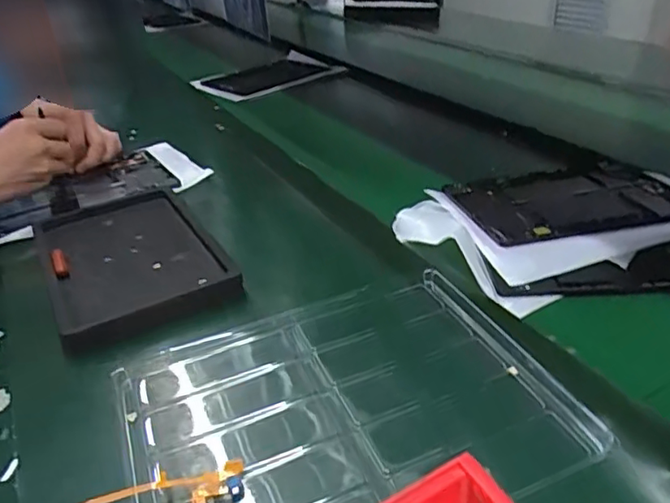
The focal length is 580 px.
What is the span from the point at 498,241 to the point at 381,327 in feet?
0.57

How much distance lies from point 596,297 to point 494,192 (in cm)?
21.0

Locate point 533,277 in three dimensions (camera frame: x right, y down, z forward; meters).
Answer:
(0.179, 0.023, 0.512)

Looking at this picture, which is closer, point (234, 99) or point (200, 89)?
point (234, 99)

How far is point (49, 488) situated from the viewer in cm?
35.8

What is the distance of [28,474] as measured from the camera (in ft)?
1.23

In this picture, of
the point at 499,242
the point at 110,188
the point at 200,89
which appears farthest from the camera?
the point at 200,89

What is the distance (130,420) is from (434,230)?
1.073 feet

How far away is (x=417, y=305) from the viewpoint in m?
0.48

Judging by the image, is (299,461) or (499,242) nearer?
(299,461)

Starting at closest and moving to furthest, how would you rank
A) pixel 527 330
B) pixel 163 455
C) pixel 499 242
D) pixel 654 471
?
pixel 654 471 → pixel 163 455 → pixel 527 330 → pixel 499 242

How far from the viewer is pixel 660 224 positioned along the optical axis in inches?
22.53

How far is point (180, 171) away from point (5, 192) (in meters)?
0.22

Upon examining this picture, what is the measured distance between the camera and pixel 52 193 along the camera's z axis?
796mm

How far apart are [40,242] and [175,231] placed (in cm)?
17.1

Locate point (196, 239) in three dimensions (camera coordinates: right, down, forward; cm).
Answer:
(-14.3, -1.2, 59.9)

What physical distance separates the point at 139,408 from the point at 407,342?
201 mm

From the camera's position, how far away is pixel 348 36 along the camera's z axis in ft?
7.80

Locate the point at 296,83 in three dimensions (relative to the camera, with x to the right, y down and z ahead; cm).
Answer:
(-8.7, -37.7, 130.7)

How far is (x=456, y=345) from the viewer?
1.418 ft

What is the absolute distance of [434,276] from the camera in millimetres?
509

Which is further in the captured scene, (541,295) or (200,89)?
(200,89)

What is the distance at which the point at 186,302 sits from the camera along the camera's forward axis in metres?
0.51
